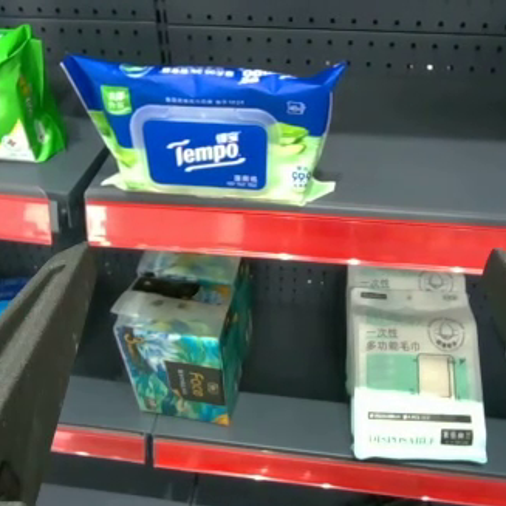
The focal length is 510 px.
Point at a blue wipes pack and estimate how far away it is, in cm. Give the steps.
Pixel: (212, 130)
Edges: (96, 126), (324, 134)
Size in pixels = √((324 - 96)² + (134 - 126)²) = 228 px
True size ≈ 18.0 cm
Depth = focal length · true size / size in pixels = 510 · 18.0 / 228 = 40.3 cm
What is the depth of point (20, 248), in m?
0.80
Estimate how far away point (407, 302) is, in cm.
73.0
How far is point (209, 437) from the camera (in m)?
0.69
